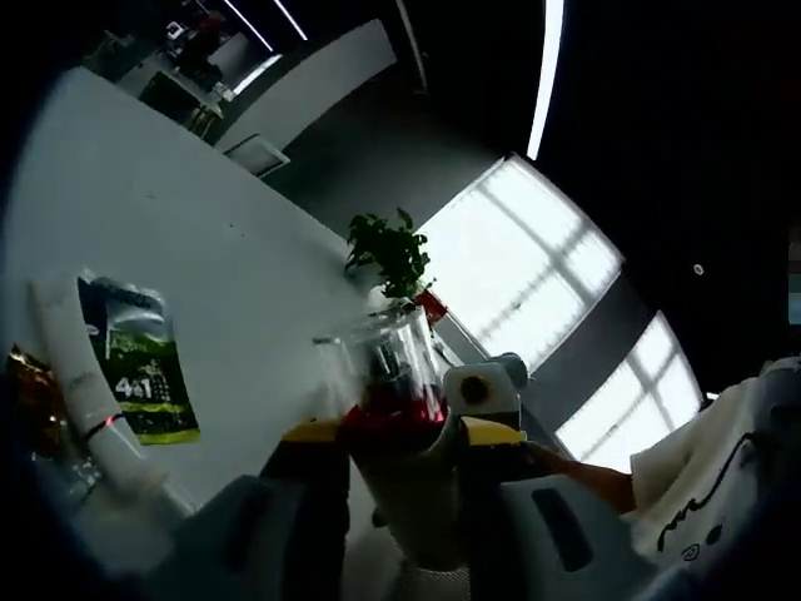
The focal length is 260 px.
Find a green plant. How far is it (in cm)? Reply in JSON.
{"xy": [382, 244], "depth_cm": 96.1}
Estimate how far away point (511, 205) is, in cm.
243.3
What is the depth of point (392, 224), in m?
2.609
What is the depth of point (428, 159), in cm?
261.9
